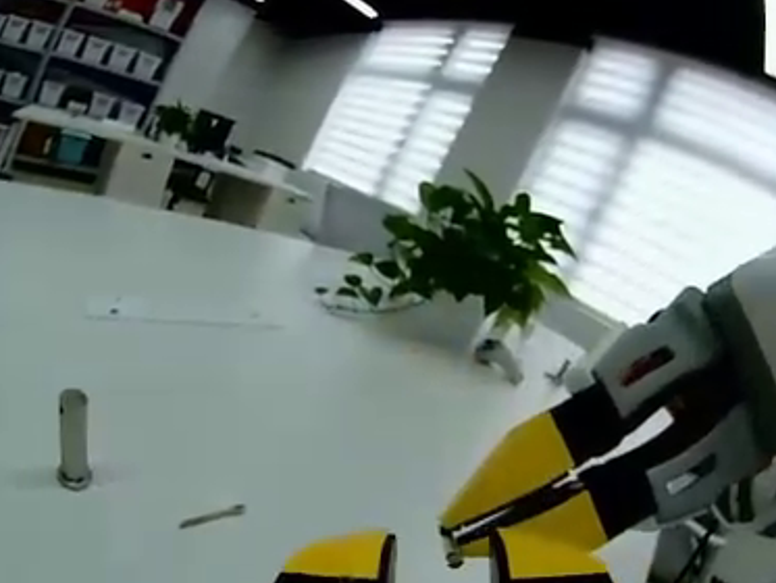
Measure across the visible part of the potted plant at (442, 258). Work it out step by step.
Real size ≈ 38.1 cm
Edge pixels: (396, 214), (512, 327)
Apparent size = √((512 − 396)² + (327 − 214)²) = 162 px
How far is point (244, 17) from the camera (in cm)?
389.9
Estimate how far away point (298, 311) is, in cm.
70.7
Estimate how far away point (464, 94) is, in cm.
305.1
